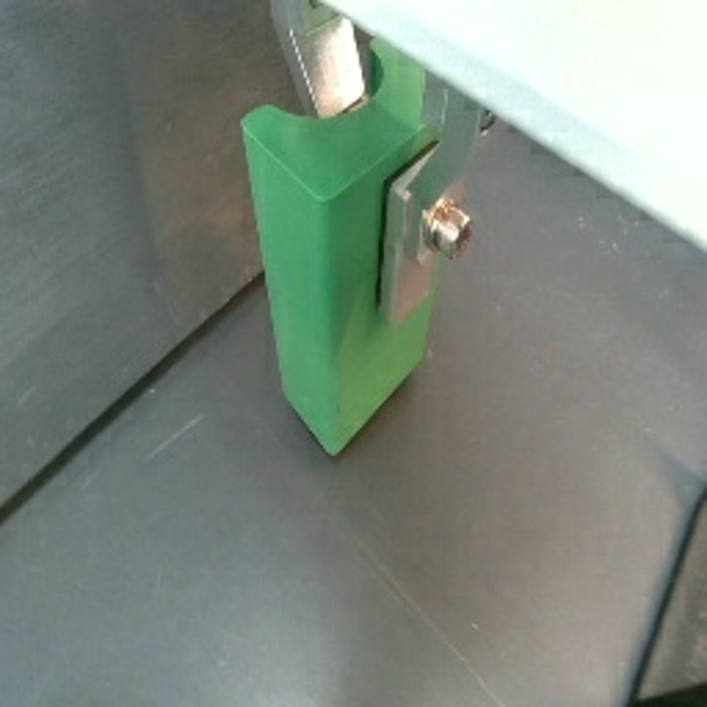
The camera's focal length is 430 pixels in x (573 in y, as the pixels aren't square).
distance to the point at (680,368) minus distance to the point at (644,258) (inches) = -1.4
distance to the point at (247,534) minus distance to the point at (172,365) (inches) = -1.5
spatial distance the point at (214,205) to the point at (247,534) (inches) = 4.8
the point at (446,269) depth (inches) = 9.5
